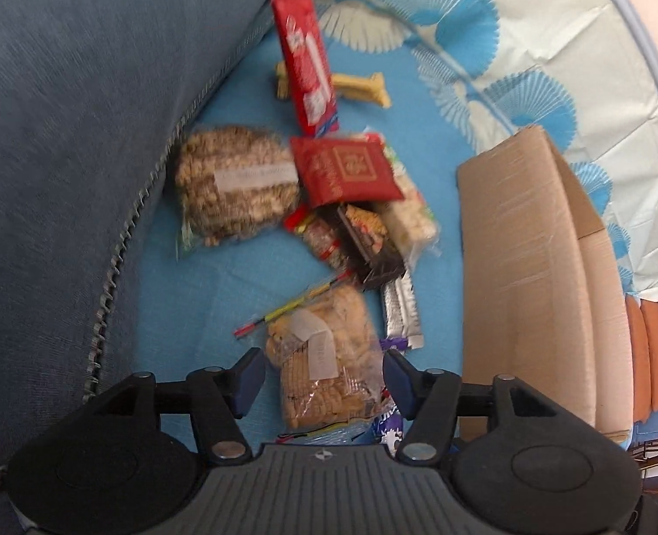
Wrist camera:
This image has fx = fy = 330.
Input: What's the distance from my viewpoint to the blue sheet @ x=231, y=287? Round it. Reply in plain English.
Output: It's 7 in away.
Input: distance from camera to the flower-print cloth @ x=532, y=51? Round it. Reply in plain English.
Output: The camera is 16 in from the flower-print cloth @ x=532, y=51.
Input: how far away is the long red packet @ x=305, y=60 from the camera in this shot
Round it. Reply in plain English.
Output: About 8 in.
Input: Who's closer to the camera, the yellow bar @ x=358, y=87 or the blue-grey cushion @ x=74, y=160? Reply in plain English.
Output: The blue-grey cushion, it seems.
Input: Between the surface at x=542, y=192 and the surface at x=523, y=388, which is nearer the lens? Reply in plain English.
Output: The surface at x=523, y=388 sits closer.
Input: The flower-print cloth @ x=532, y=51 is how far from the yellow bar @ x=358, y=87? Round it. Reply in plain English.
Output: It's about 16 in.
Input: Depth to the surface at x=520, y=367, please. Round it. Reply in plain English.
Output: It's roughly 9 in from the lens.
